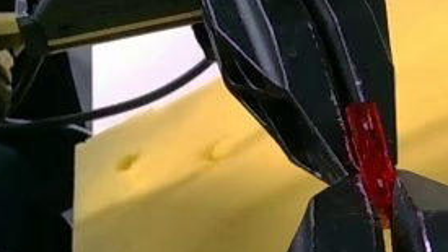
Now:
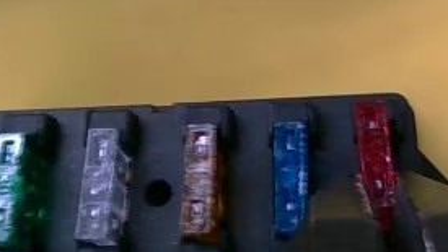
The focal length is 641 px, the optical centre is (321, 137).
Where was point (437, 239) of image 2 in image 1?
on the gripper
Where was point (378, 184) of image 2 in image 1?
on the gripper
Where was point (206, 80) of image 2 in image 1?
out of view
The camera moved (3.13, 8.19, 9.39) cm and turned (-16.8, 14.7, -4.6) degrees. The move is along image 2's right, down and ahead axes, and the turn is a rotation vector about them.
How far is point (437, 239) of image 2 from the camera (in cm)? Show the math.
Match in image 1: it moves with the camera, so can't triangulate
Estimated depth ≈ 7.2 cm
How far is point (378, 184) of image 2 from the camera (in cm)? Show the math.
Match in image 1: it moves with the camera, so can't triangulate
Estimated depth ≈ 10.3 cm
